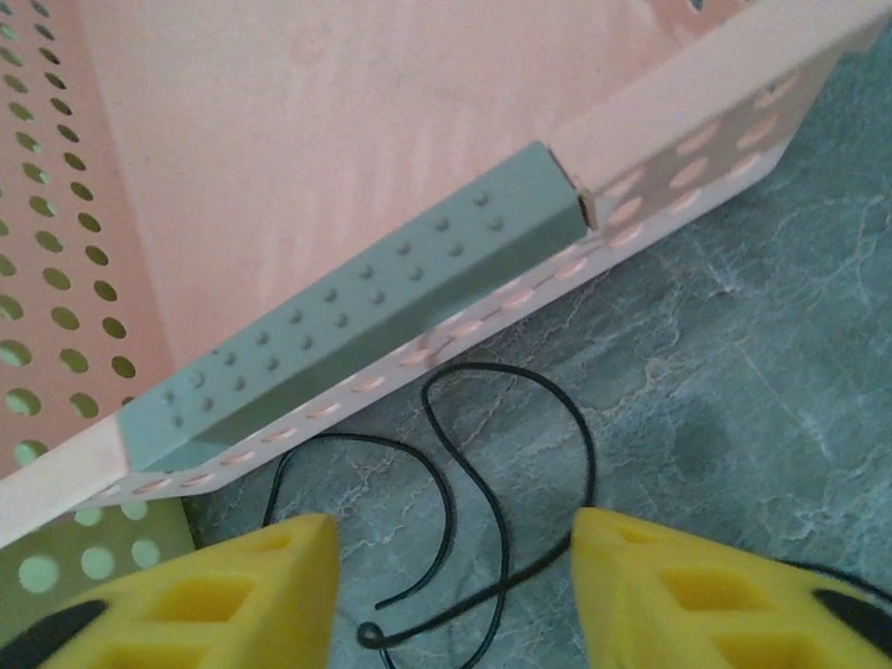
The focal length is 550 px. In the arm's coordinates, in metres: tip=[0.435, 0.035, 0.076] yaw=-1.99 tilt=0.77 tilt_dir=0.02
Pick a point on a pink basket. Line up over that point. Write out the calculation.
Pink basket: pixel (350, 140)
Going straight down, the gripper lands at: (535, 505)
Error right in the picture ≈ -0.057 m
Error up in the picture ≈ 0.118 m
Picture right, in the arm's axes = (cos(yaw), sin(yaw)) = (cos(-1.99), sin(-1.99)) = (-0.407, -0.913)
Picture up, in the arm's axes = (-sin(yaw), cos(yaw)) = (0.913, -0.407)
Move = error right × picture right + error up × picture up = -0.057 × (-0.407, -0.913) + 0.118 × (0.913, -0.407) = (0.131, 0.004) m
Goal = tip + move = (0.435, 0.035) + (0.131, 0.004) = (0.566, 0.039) m
Distance to move = √(0.131² + 0.004²) = 0.131 m
Already lined up (within 0.02 m)? 0.131 ≥ 0.02, so no
